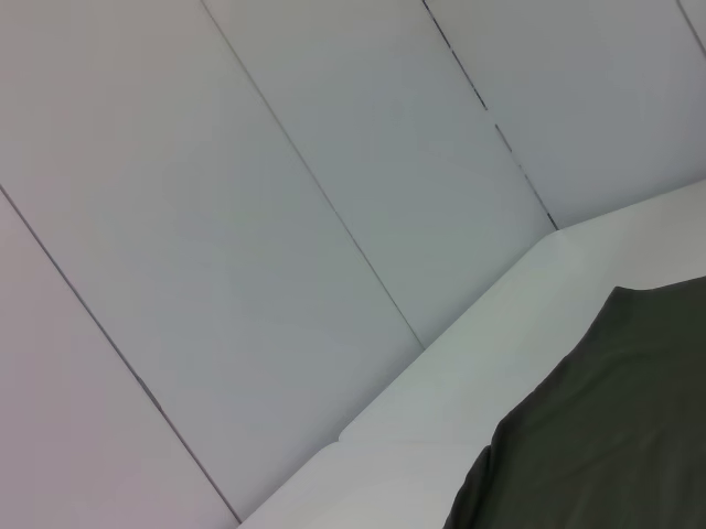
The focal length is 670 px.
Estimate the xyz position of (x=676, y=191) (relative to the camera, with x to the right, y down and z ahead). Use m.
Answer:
(0.482, -0.116, 1.024)

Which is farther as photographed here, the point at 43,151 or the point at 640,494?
the point at 43,151

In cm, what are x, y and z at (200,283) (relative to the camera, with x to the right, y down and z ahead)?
(-21.2, 2.2, 89.1)

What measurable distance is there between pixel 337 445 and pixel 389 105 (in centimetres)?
55.1

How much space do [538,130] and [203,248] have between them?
614mm

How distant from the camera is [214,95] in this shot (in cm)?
93.7

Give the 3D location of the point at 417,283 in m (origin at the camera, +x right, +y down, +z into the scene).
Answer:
(0.094, 0.027, 1.077)

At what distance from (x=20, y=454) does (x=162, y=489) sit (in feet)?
0.55

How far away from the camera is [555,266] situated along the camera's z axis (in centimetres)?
104.0

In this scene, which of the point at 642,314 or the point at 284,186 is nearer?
the point at 642,314

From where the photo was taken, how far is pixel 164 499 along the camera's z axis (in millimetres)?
827

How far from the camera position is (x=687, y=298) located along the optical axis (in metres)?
0.68

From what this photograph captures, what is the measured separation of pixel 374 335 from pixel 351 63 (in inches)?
17.10

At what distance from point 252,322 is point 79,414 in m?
0.24

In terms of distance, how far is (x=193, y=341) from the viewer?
0.88 metres

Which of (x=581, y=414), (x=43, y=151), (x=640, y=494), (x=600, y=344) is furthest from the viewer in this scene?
(x=43, y=151)

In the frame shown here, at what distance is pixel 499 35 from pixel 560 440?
2.452 ft

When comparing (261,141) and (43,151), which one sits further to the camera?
(261,141)

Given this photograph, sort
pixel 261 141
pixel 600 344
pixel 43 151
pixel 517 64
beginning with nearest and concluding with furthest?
1. pixel 600 344
2. pixel 43 151
3. pixel 261 141
4. pixel 517 64

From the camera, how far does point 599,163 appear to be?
1.11 m

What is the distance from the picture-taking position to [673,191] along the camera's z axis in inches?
40.68

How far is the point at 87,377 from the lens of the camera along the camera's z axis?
0.80m

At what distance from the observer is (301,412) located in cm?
93.7
